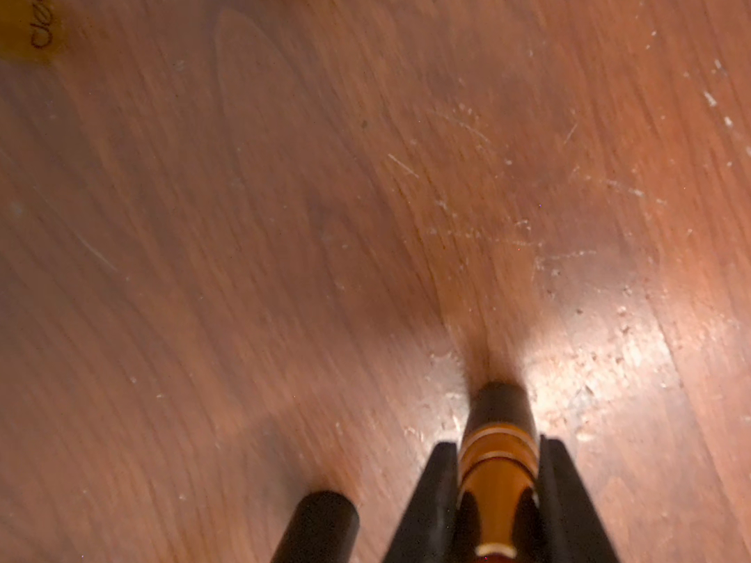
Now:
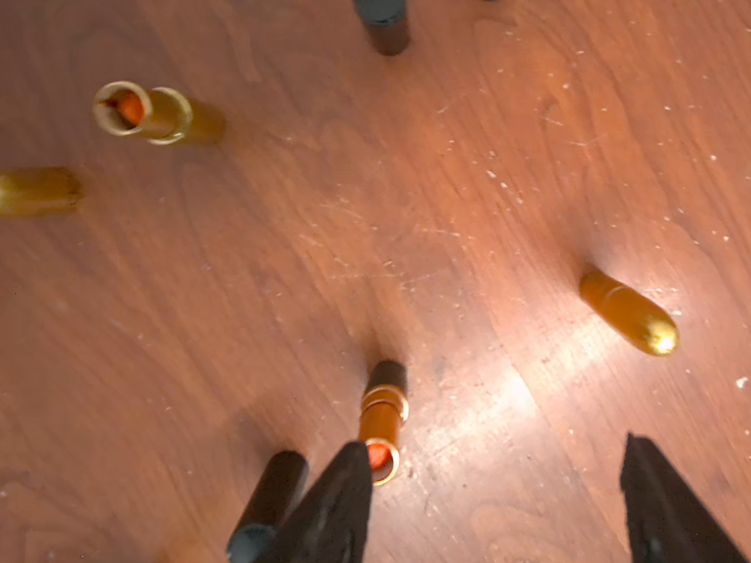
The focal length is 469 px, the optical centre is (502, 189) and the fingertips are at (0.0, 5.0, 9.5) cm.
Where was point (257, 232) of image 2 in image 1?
[323, 139]
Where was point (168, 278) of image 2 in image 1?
[178, 192]
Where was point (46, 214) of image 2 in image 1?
out of view
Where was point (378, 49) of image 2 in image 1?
out of view
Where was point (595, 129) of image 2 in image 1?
out of view
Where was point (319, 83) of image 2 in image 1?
out of view
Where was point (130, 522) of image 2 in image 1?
[90, 555]
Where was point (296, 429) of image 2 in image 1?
[345, 459]
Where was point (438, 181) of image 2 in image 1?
[621, 98]
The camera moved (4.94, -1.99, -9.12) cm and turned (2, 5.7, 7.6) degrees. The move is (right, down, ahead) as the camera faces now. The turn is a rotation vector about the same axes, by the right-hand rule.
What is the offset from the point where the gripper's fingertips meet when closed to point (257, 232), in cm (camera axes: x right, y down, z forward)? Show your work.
Match in image 1: (323, 139)
Lens distortion: small, but non-square pixels can throw off triangulation
Estimated depth ≈ 21.9 cm
Right of the camera ≈ -11.4 cm
Down from the camera ≈ 1.8 cm
From the fingertips = (right, down, depth) - fingertips = (-11.4, 1.8, 21.9) - (0.0, 5.0, 9.5) = (-11.4, -3.2, 12.4) cm
Between the fingers? no
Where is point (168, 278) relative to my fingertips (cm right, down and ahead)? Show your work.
Match in image 1: (178, 192)
Lens distortion: small
With the camera's turn undone = (178, 192) rotated by (-2, -5.7, -7.6) degrees = (108, 259)
Shift in x = 108 - 168 = -60 px
Pixels from centre = 108 - 502 = -394 px
Depth = (focal length * move right - pixels from centre * move ahead) / shift = (469 * 4.94 - (-394) * (-9.12)) / (-60) = (2316.86 - 3593.28) / (-60) = -1276.42 / (-60) = 21.3 cm
Right of the camera ≈ -15.2 cm
Down from the camera ≈ 3.7 cm
From the fingertips = (right, down, depth) - fingertips = (-15.2, 3.7, 21.3) - (0.0, 5.0, 9.5) = (-15.2, -1.3, 11.8) cm
Between the fingers? no
